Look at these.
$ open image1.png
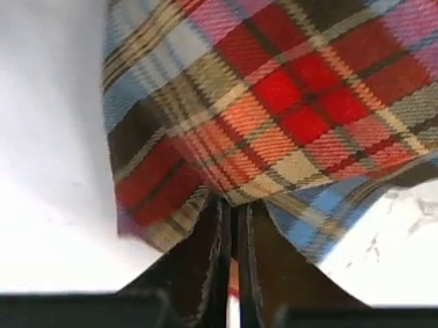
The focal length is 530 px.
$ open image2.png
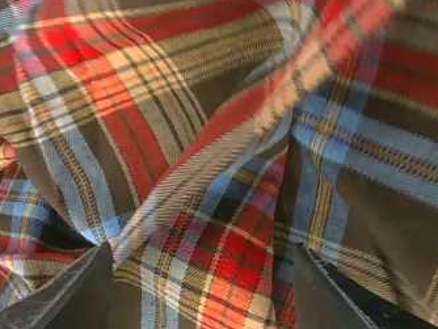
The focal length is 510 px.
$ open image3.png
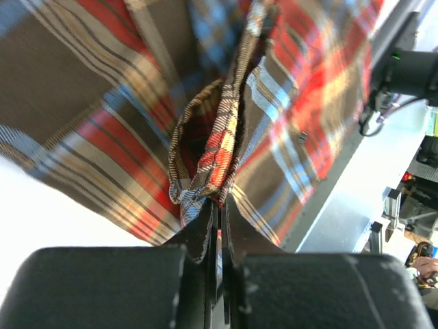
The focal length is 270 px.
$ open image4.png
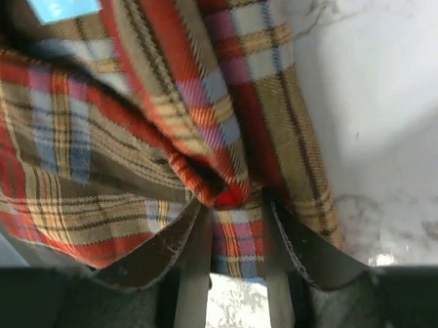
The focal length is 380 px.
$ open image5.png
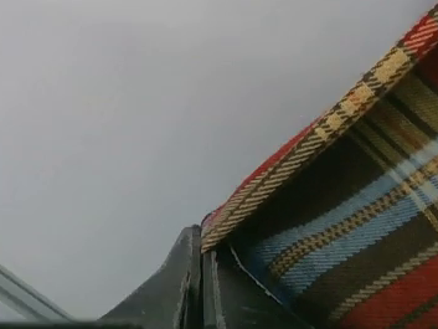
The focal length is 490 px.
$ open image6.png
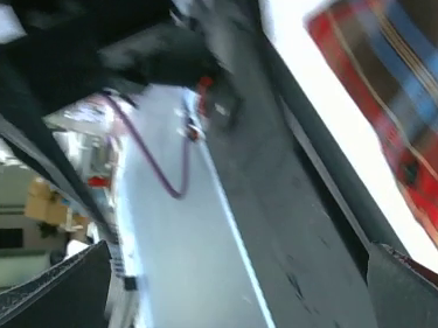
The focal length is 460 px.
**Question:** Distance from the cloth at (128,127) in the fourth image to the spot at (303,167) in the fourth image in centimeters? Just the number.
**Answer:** 6.3

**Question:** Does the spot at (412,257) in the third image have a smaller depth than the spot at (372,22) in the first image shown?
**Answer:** No.

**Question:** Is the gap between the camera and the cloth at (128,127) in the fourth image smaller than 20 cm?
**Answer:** Yes.

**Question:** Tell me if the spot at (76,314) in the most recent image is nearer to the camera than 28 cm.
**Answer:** Yes.

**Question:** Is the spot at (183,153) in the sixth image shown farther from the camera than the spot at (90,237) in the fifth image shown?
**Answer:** No.

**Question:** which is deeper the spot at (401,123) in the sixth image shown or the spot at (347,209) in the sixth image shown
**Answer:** spot at (347,209) in the sixth image shown

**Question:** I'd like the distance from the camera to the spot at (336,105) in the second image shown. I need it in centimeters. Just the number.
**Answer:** 18.5

